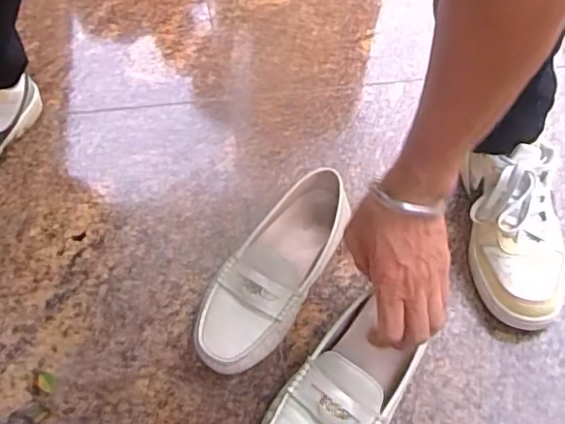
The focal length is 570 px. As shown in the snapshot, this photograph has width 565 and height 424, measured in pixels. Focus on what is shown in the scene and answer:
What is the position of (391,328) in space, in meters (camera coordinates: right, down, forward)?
(0.089, 0.095, 0.463)

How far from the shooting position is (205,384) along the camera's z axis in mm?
523

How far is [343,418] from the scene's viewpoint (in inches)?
18.41

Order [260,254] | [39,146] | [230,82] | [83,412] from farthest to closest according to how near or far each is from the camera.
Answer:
[230,82] > [39,146] > [260,254] > [83,412]

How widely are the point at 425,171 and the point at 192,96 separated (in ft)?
1.422

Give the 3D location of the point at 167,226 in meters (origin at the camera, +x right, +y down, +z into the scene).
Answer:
(-0.129, 0.016, 0.634)

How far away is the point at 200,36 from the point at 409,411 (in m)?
0.597

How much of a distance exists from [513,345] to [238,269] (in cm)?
28.5

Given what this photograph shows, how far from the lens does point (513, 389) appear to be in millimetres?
543

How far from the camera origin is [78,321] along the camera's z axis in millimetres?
555

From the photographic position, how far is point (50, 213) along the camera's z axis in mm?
631

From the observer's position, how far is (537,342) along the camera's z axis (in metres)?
0.573

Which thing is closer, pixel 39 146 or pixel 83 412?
pixel 83 412

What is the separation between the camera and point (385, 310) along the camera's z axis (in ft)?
1.520

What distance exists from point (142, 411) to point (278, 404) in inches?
4.91

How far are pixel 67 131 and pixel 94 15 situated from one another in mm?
251

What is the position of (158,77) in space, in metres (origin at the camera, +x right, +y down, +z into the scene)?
(-0.173, -0.186, 0.781)

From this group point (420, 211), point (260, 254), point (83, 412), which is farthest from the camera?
point (260, 254)

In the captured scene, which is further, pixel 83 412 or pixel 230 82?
pixel 230 82

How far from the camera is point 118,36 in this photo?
32.83 inches

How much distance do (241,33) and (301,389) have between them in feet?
1.859

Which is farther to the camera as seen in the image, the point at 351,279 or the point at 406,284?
the point at 351,279

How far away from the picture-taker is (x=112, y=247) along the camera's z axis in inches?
24.01
